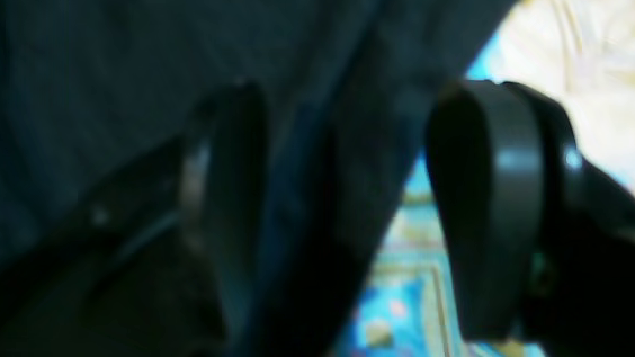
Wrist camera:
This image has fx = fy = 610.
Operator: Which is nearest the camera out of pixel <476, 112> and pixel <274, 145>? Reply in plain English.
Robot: Pixel <476, 112> is the nearer one.
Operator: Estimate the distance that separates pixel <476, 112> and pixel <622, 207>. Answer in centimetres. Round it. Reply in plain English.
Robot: Straight line: 2 cm.
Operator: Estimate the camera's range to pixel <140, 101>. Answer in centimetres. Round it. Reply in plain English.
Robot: Looks like 17 cm.
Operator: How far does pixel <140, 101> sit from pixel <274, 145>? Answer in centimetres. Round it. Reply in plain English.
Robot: Best guess: 4 cm.
